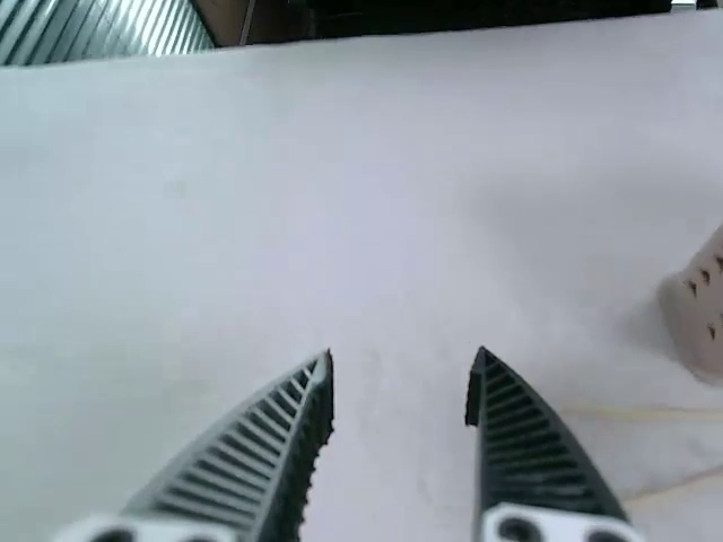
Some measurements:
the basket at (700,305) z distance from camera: 257 mm
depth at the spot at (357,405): 276 mm
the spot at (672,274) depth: 284 mm
